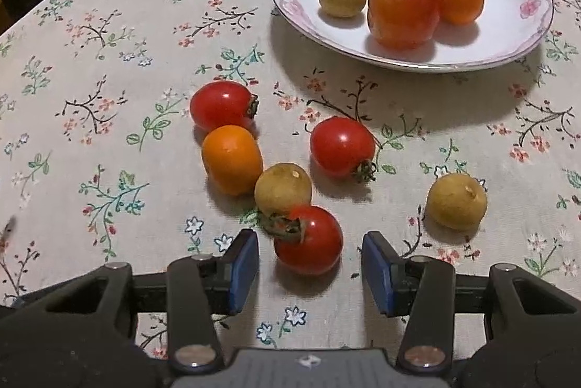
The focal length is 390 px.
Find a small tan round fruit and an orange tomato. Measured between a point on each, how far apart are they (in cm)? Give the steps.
Small tan round fruit: at (455, 202), depth ≈ 15.5 cm
Orange tomato: at (231, 155), depth ≈ 17.0 cm
Offset in the image plane ≈ 9.8 cm
Depth offset = 17.0 - 15.5 = 1.5 cm
Distance = sqrt(offset in the image plane^2 + depth offset^2) = sqrt(9.8^2 + 1.5^2) = 9.9 cm
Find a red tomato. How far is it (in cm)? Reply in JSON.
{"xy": [222, 103], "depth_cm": 18.8}
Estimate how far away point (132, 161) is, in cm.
20.4
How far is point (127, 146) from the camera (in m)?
0.210
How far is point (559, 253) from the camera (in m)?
0.153
